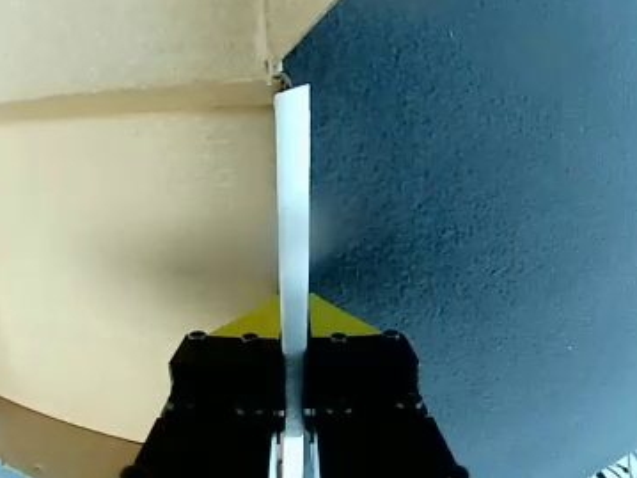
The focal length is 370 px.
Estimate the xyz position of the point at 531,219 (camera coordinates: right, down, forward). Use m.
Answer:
(0.071, -0.004, 0.111)

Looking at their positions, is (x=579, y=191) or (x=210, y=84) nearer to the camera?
(x=210, y=84)

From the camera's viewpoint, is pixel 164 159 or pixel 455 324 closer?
pixel 164 159

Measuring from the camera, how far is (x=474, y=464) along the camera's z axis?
0.498 feet

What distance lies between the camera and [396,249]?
11.0 centimetres

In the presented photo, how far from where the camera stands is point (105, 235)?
99 millimetres

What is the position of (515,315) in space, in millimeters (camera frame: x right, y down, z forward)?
(72, 31, 123)

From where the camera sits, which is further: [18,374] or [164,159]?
[18,374]

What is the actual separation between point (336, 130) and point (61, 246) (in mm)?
93

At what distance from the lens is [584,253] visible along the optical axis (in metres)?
0.118

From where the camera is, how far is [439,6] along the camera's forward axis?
0.088 meters

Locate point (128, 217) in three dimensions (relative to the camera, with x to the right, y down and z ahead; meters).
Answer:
(-0.054, -0.004, 0.097)

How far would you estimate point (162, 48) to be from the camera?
0.270 feet

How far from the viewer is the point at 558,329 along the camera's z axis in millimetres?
128

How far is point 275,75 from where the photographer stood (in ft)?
0.289

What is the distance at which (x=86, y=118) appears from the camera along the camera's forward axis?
0.087 m

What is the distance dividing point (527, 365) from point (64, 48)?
0.200 m

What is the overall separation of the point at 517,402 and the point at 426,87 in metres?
0.138

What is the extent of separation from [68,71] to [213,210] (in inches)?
2.37

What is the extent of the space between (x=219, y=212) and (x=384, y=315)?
0.060 meters

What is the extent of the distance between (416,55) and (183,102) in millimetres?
65
